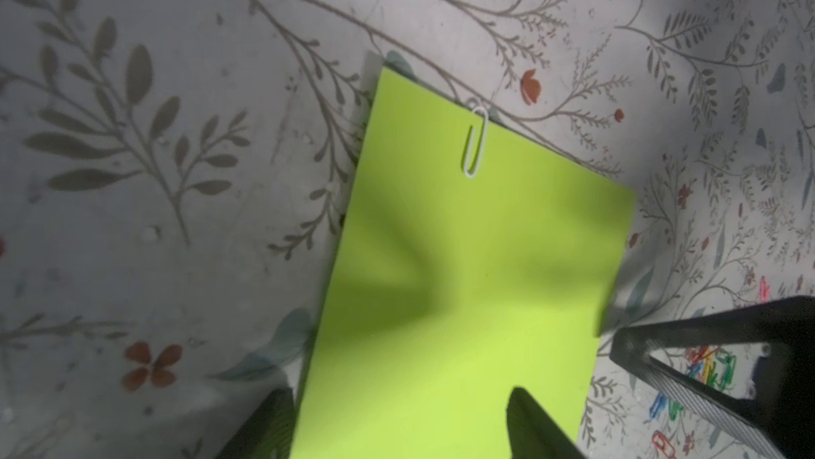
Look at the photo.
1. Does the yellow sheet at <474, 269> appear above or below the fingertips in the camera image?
above
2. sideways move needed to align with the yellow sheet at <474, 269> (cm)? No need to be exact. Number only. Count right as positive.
+3
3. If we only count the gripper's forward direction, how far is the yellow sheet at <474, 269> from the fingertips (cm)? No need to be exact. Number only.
4
